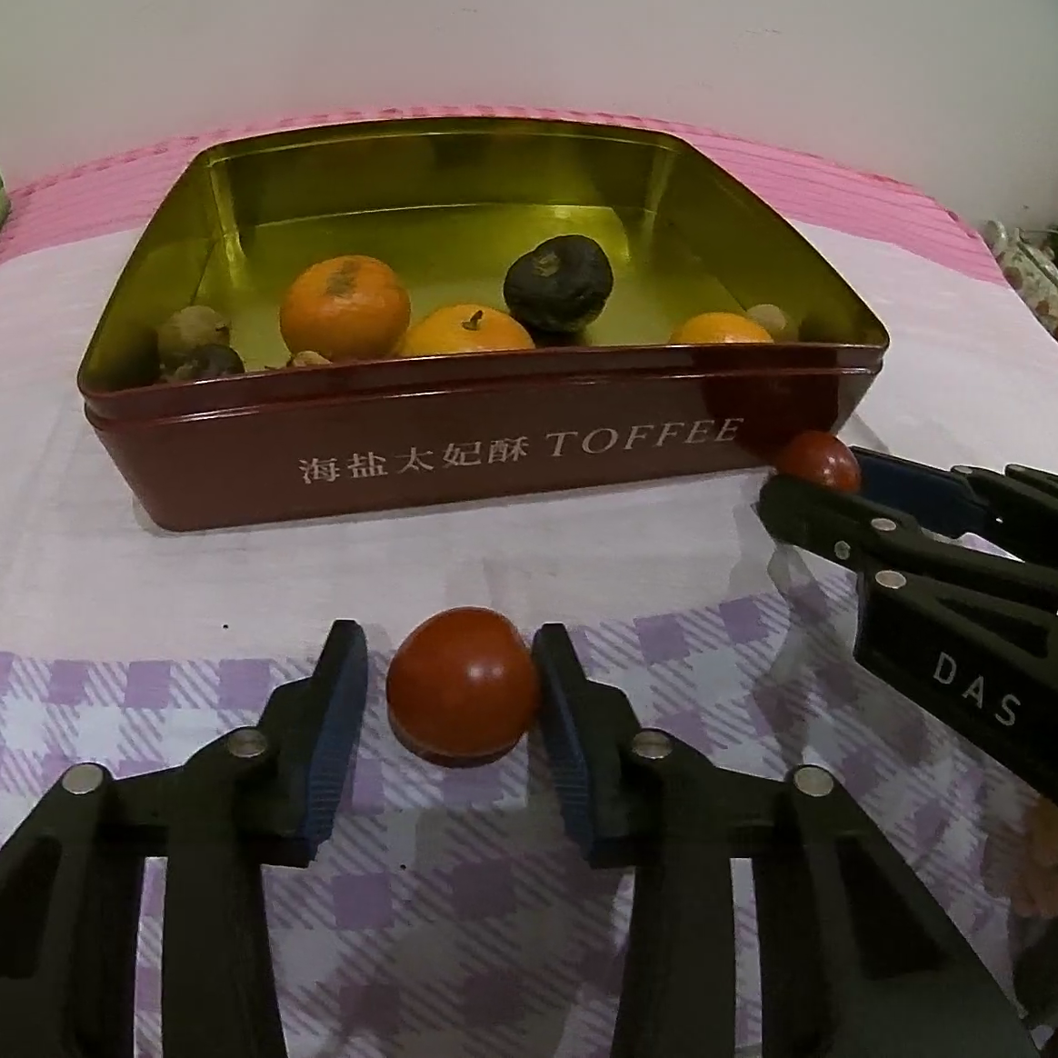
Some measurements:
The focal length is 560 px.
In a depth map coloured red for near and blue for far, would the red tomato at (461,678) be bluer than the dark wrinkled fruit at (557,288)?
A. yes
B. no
B.

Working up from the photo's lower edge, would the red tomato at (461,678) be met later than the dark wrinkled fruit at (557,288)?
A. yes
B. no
B.

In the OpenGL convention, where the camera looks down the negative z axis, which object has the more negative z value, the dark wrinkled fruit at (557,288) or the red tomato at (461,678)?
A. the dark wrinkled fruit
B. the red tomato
A.

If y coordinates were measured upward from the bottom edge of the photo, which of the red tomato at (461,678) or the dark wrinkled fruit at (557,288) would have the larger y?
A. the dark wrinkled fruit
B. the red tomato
A.

